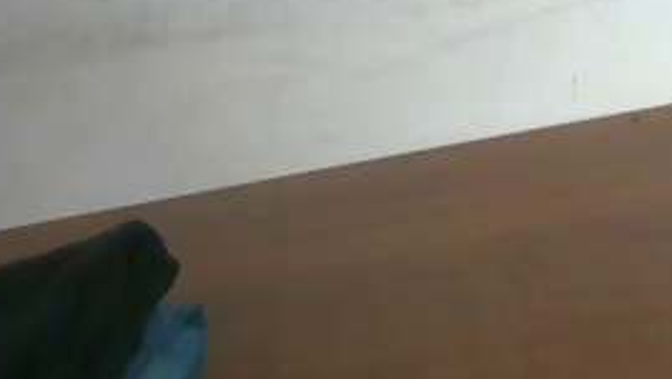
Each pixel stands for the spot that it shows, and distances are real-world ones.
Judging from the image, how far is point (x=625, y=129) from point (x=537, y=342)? 25.9 centimeters.
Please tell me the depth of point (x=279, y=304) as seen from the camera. 47.9 centimeters.
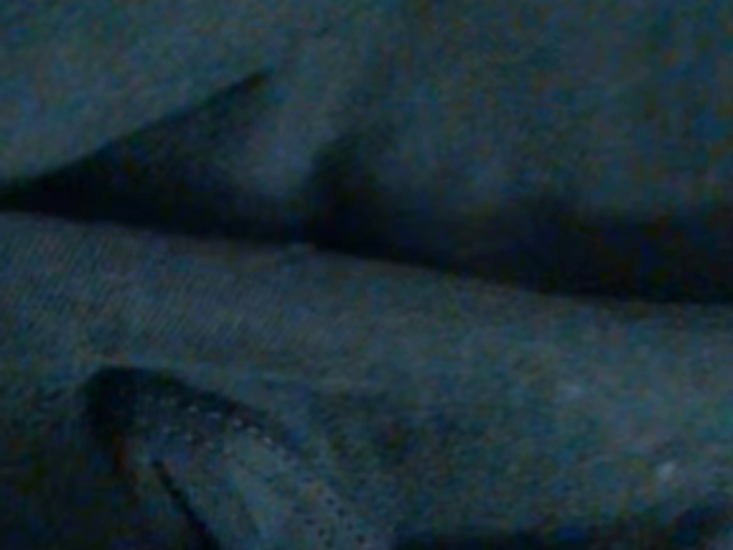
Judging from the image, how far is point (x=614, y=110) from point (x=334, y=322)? 5.0 centimeters.
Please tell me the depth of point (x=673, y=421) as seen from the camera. 10.9 centimeters.
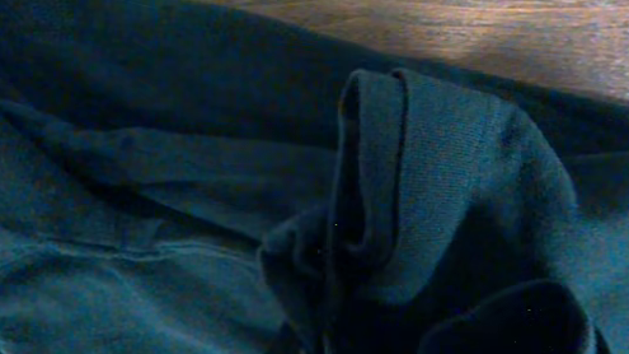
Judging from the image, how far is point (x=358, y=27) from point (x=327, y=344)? 10.2 centimeters.
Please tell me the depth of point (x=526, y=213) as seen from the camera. 11.5 centimeters.
